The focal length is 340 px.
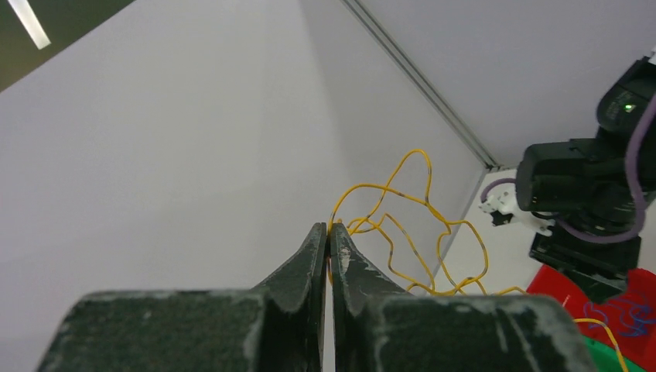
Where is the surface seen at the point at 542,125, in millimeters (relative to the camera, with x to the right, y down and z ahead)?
(546, -159, 866)

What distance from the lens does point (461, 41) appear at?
0.82m

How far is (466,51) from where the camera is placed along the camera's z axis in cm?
83.6

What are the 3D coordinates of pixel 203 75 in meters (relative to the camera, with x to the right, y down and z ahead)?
(-0.275, -0.236, 0.705)

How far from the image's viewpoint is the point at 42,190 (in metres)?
0.56

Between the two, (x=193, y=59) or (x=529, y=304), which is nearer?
(x=529, y=304)

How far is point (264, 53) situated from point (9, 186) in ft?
1.76

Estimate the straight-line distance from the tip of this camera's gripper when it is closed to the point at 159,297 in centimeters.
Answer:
11.7

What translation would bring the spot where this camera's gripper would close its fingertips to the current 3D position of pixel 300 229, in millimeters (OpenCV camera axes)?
(-73, 78, 609)

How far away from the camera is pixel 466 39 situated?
81.3cm

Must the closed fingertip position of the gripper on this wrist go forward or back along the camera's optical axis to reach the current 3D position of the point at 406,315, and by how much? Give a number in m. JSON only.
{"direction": "back", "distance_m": 0.117}

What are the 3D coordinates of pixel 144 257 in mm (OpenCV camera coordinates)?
(-350, 130, 613)

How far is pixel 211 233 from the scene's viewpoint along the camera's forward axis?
672 mm

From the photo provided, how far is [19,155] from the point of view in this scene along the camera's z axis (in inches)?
21.75

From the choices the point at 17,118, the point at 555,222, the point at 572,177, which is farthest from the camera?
the point at 17,118

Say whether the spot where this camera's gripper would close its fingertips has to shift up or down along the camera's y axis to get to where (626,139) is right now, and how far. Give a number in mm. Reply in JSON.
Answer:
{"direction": "up", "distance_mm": 61}

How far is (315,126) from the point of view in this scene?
2.654ft

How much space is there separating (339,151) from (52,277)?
1.994 ft

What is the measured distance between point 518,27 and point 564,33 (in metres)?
0.09

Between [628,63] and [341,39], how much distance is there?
623 mm

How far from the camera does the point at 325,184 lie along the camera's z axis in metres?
0.80

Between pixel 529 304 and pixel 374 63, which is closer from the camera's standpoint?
pixel 529 304

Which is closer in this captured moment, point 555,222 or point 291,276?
point 291,276

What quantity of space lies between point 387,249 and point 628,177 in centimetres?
60.2

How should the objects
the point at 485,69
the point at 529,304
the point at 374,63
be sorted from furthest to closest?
the point at 374,63 → the point at 485,69 → the point at 529,304

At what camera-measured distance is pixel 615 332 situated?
0.49 m

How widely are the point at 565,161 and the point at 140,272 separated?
26.34 inches
